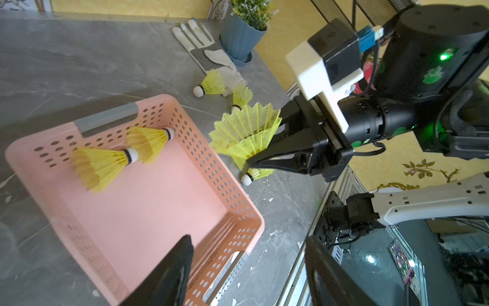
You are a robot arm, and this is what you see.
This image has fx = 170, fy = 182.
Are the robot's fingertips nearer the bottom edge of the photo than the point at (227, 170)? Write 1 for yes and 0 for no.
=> 1.
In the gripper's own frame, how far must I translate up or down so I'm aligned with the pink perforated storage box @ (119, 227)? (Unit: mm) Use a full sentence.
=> The up/down move of the end effector in its own frame that lines it up with the pink perforated storage box @ (119, 227) is 137 mm down.
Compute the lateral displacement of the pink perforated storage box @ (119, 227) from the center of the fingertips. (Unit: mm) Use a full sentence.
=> Taken left-right from the claw, the pink perforated storage box @ (119, 227) is located 197 mm left.
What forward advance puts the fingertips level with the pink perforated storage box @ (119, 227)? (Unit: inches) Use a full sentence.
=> Moving straight along its axis, the tool tip reaches the level of the pink perforated storage box @ (119, 227) after 4.9 in.
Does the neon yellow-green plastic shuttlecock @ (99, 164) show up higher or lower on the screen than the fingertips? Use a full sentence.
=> The neon yellow-green plastic shuttlecock @ (99, 164) is higher in the camera image.
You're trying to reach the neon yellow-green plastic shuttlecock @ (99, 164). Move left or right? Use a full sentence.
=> For alignment with the neon yellow-green plastic shuttlecock @ (99, 164), the direction of travel is left.
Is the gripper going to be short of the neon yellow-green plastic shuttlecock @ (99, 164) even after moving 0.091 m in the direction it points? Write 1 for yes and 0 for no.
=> 1
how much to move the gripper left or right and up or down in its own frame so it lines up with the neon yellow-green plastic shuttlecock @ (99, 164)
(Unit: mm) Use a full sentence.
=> The sideways and vertical offset from the gripper's axis to the neon yellow-green plastic shuttlecock @ (99, 164) is 209 mm left and 40 mm down.
